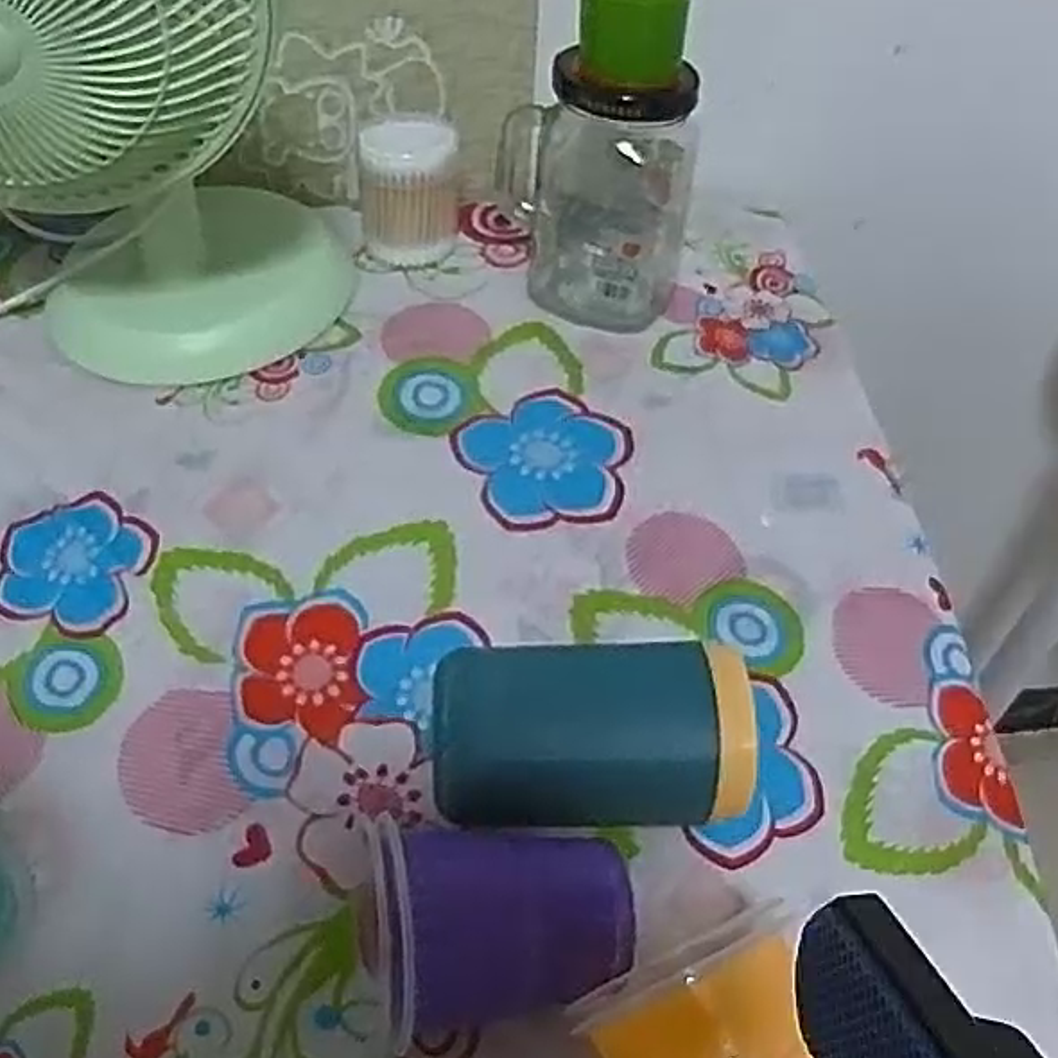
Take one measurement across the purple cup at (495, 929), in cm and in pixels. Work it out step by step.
True size ≈ 5.8 cm
Opposite edges: (495, 831), (495, 1021)
Size in pixels = 1021 - 831 = 190 px
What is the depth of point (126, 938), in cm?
37.2
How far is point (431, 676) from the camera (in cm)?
40.0
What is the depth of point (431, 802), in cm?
40.3
